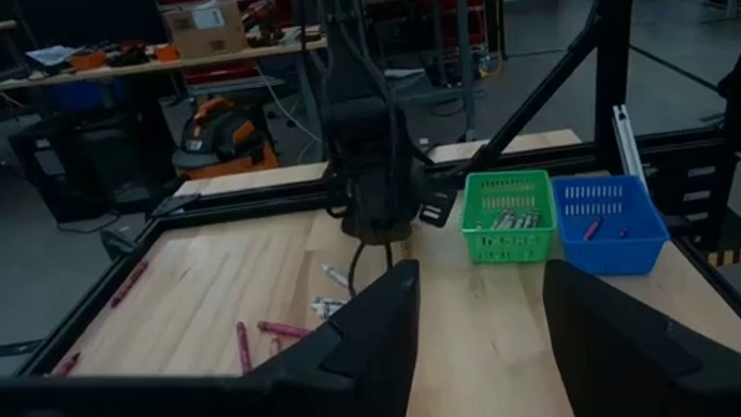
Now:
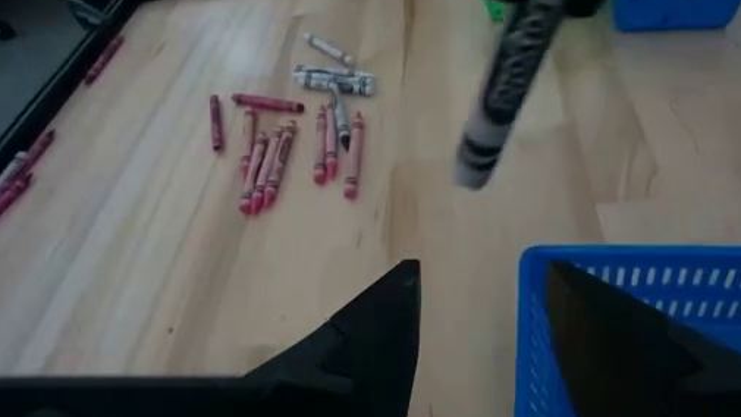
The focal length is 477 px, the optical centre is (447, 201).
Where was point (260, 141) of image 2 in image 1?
hidden
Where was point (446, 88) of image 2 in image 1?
[444, 320]
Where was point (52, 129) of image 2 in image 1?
[77, 351]
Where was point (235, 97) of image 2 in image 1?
[260, 325]
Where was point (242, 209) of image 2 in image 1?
out of view
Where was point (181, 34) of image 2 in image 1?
[203, 262]
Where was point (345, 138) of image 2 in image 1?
hidden
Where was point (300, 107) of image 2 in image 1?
hidden
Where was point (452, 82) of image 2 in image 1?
[448, 315]
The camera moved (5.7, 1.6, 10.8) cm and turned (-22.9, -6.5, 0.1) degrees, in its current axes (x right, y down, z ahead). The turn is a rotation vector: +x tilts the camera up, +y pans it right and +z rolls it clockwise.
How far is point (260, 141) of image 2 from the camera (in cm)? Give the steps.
Same point in image 1: hidden, so can't triangulate
Depth by eye ≈ 40.3 cm
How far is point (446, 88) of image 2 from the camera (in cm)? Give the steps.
Same point in image 1: (444, 320)
Lens distortion: small
Without the rotation = (444, 320) rotated by (22.9, 6.5, -0.1) degrees = (499, 126)
Shift in x = 499 − 446 = 53 px
Pixels from centre = 499 − 447 = 52 px
Depth = (focal length × move right − pixels from centre × move ahead) ÷ shift = (477 × 5.7 − 52 × 10.8) ÷ 53 = (2718.9 − 561.6) ÷ 53 = 2157.3 ÷ 53 = 40.7 cm
